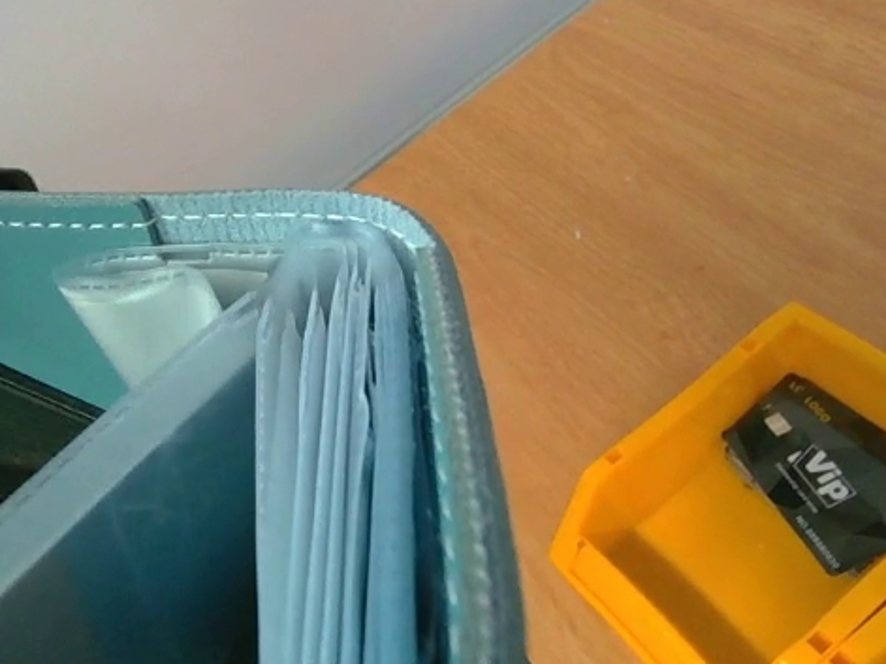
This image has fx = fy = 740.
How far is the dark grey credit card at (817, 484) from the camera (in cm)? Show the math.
Physical size: about 6.4 cm
Edge pixels: (784, 515), (879, 429)
Size in the image = sqrt((879 - 784)^2 + (515 - 429)^2) = 128 px
Depth = focal length * physical size / size in the image = 740 * 6.4 / 128 = 37.0 cm
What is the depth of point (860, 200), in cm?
46.8
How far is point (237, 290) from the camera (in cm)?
8.6
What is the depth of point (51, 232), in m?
0.094
